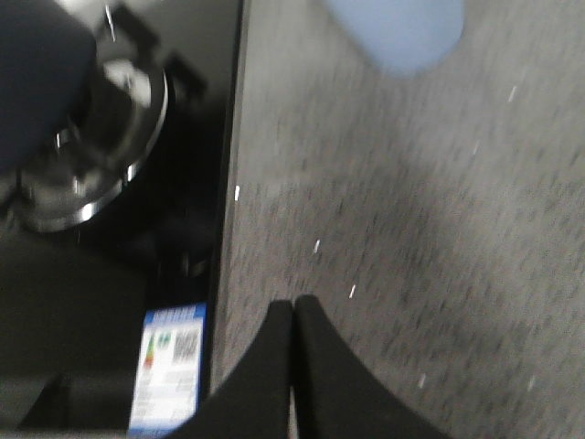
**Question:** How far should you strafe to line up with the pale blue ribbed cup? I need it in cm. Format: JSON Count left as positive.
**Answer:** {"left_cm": -5.9}

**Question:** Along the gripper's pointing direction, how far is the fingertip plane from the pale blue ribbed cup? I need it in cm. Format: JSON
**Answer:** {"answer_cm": 14.9}

